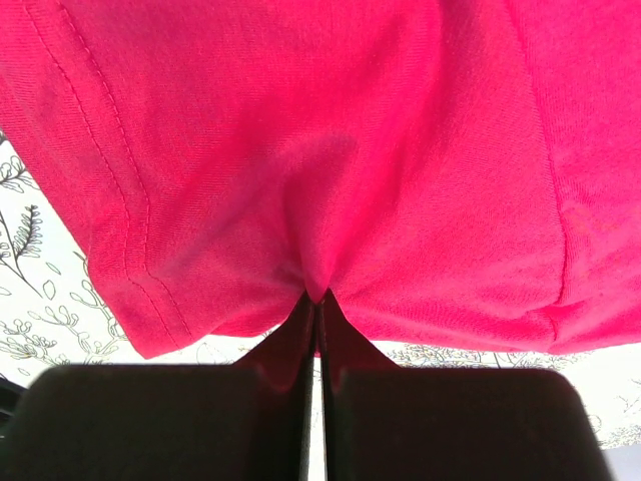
Give the depth of the spot at (452, 71) relative to the camera. No need to be exact. Tell me briefly.
Looks like 9 centimeters.
Estimate the camera's range to the spot at (308, 295). No need to be exact. Answer in a sentence.
That's 13 centimeters.
What is the distance between the camera and the spot at (520, 312)? No need to be exact. Answer in a sentence.
I'd say 15 centimeters.
What's the distance to the spot at (296, 48) from the camera position? No need to be exact. Answer in a sentence.
The depth is 9 centimeters.
Taking depth into account, what's the distance between the spot at (452, 71) and the spot at (520, 312)? No need to be exact. Tell me briefly.
Estimated: 10 centimeters.
How far into the scene is the spot at (485, 31), counting from the camera? No need to be exact. Answer in a sentence.
Its depth is about 8 centimeters.
How much distance separates the camera from the spot at (581, 191)? No need to be exact. Tell me briefly.
About 12 centimeters.
From the camera, how far is the spot at (4, 204)? No need to be exact. Tell me briefly.
Roughly 12 centimeters from the viewpoint.
